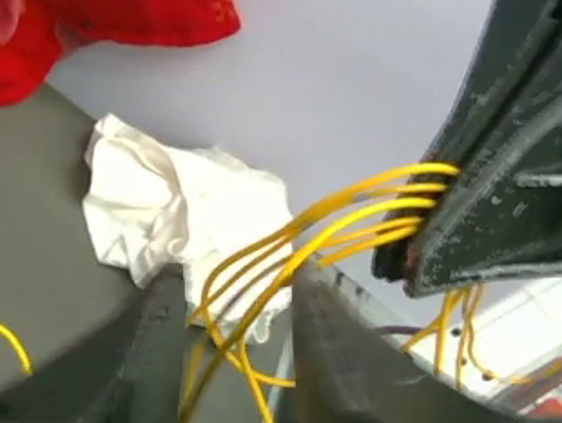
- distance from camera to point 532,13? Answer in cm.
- It's about 18 cm away.
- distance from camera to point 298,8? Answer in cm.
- It's 72 cm away.
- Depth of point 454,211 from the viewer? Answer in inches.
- 6 in, roughly.
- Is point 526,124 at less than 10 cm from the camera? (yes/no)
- no
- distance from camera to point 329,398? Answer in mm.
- Maybe 82 mm.
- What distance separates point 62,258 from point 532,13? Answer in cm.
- Straight line: 49 cm.
